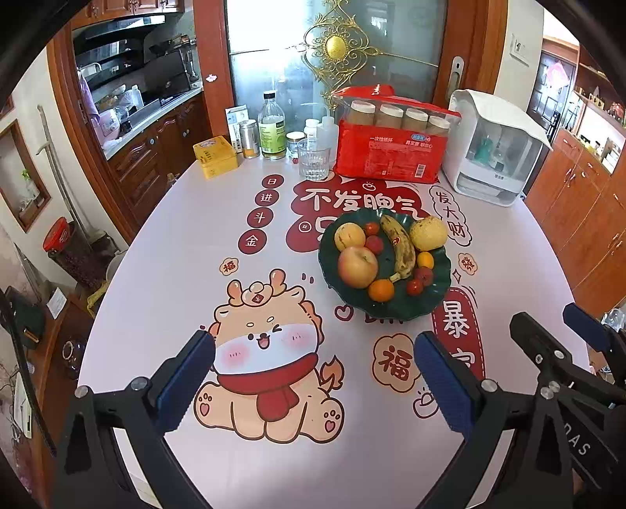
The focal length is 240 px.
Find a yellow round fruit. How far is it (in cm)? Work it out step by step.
Pixel: (349, 236)
Endpoints: (334, 239), (364, 232)
Span in the image = √((364 − 334)² + (239 − 232)²) = 31 px
True span ≈ 5.1 cm
Distance = focal length × true span / span in the image = 240 × 5.1 / 31 = 39.5 cm
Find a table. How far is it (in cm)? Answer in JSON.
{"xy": [176, 242], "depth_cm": 44.7}
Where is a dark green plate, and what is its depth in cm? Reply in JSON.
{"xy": [417, 304], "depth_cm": 35.6}
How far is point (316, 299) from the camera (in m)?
0.375
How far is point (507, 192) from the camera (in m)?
0.505
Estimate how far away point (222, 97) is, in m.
0.554
